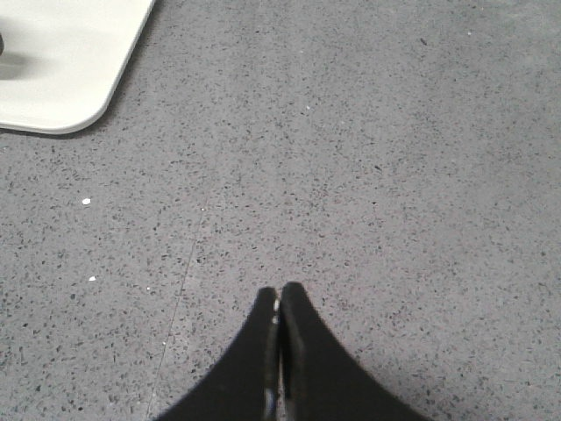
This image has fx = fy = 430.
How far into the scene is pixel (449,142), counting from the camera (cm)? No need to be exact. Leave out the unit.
35
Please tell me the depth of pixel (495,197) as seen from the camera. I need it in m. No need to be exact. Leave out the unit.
0.32
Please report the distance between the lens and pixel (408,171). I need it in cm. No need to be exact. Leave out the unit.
33
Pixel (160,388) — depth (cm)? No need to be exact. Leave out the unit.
23
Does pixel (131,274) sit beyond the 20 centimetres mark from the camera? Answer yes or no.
Yes.
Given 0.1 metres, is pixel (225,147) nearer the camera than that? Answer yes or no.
No.
